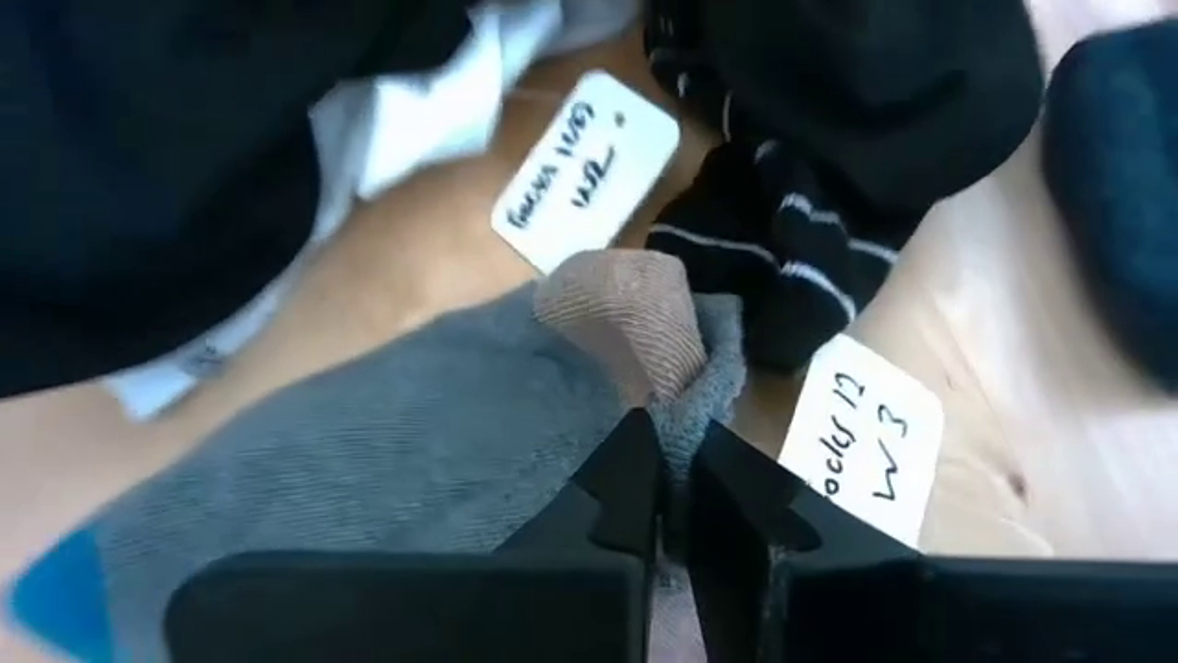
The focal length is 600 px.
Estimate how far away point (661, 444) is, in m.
0.093
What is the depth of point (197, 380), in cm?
15.9
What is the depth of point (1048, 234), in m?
0.153
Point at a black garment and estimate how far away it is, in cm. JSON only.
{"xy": [161, 93], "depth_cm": 12.7}
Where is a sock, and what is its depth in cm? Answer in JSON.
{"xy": [407, 453], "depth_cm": 13.8}
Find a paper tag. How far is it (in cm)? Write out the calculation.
Position in the image: (599, 157)
Endpoints: (528, 259), (641, 96)
Size in the image = √((641 - 528)² + (259 - 96)²) = 198 px
Physical size ≈ 5.2 cm
Depth = focal length × physical size / size in the image = 600 × 5.2 / 198 = 15.8 cm
